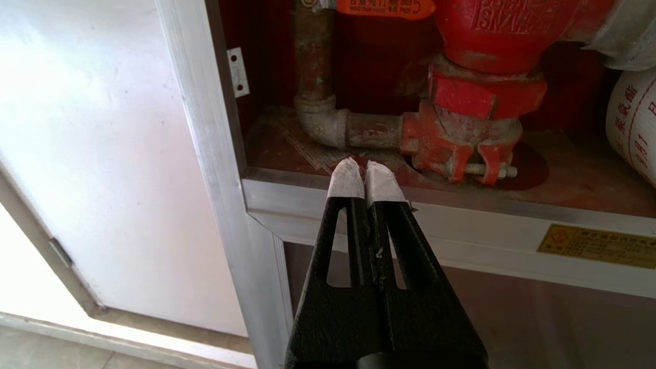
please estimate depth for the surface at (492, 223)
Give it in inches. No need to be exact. 12 in
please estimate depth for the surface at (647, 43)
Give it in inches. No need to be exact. 10 in
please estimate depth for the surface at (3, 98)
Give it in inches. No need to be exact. 25 in
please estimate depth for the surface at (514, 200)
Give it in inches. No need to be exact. 12 in
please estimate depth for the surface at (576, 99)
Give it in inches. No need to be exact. 15 in
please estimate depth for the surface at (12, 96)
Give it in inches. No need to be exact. 25 in
